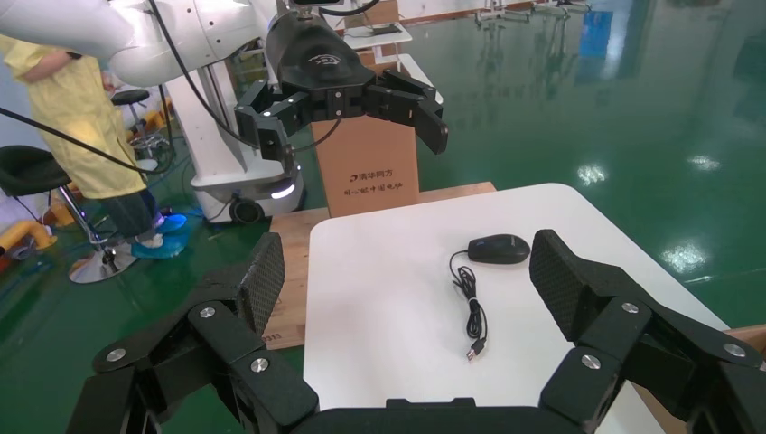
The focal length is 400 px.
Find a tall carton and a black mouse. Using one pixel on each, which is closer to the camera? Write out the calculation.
Tall carton: at (366, 173), depth ≈ 156.0 cm
Black mouse: at (499, 249), depth ≈ 67.5 cm
Comparison: 67.5 < 156.0
Answer: black mouse
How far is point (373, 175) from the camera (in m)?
1.57
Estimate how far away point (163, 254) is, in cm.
219.0
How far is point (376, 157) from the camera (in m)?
1.52
